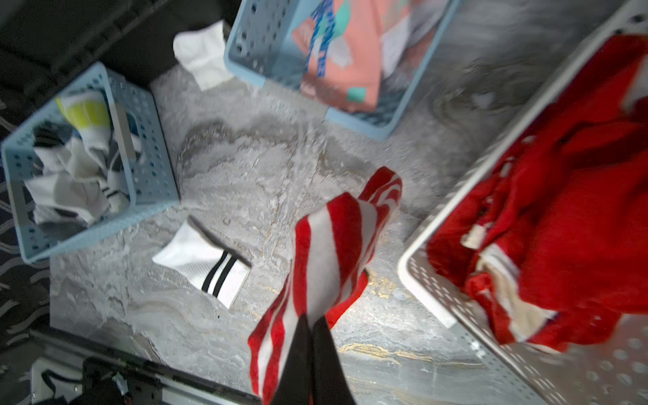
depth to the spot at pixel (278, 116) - 33 centimeters
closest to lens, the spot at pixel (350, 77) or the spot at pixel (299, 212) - The spot at pixel (350, 77)
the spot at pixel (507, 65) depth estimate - 25 centimeters
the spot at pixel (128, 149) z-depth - 32 centimeters
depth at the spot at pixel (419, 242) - 20 centimeters
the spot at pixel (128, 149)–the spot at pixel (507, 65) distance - 48 centimeters
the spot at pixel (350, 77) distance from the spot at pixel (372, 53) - 3 centimeters
